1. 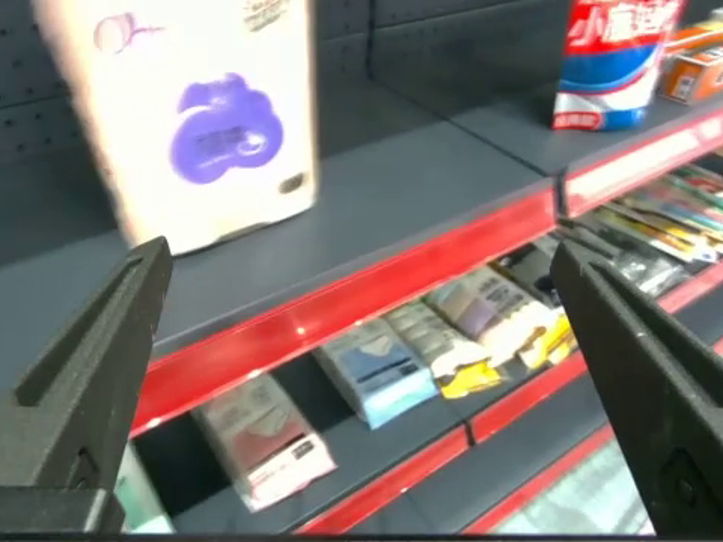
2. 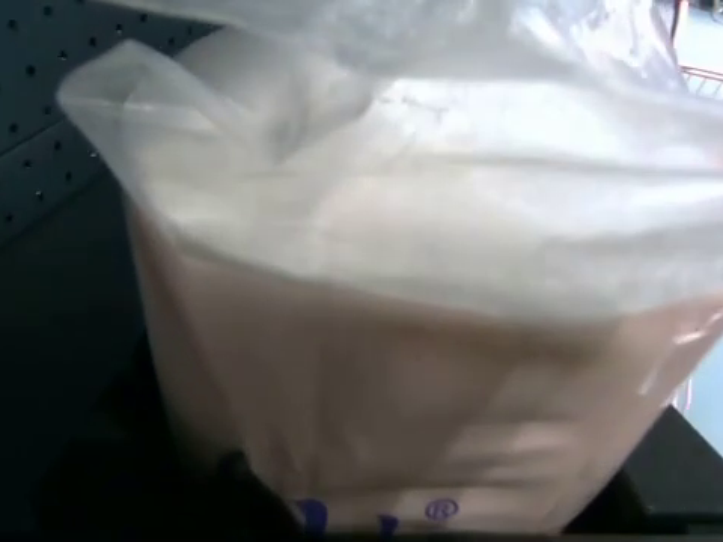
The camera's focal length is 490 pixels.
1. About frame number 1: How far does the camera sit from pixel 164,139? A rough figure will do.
Judging by eye, pixel 164,139 is 31 cm from the camera.
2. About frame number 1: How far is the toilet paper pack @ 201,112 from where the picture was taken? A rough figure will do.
In camera coordinates, the toilet paper pack @ 201,112 has a depth of 32 cm.
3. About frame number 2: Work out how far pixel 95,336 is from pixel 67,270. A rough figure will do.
Pixel 67,270 lies at a distance from pixel 95,336 of about 5 cm.
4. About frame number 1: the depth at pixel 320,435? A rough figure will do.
The range from the camera to pixel 320,435 is 71 cm.
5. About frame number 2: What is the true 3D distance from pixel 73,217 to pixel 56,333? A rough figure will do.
As the crow flies, pixel 73,217 to pixel 56,333 is 10 cm.
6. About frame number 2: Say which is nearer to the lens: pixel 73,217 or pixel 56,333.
Between pixel 73,217 and pixel 56,333, the lens is nearest to pixel 56,333.
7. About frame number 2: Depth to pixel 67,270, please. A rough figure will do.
Pixel 67,270 appears at a camera distance of 30 cm.
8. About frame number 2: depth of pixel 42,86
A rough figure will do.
The distance between the lens and pixel 42,86 is 30 cm.
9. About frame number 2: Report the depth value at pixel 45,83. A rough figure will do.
Pixel 45,83 sits 30 cm from the camera.
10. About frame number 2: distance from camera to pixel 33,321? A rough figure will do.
Pixel 33,321 appears at a camera distance of 27 cm.
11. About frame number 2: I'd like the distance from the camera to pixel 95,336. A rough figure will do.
Relative to the camera, pixel 95,336 sits at a depth of 28 cm.
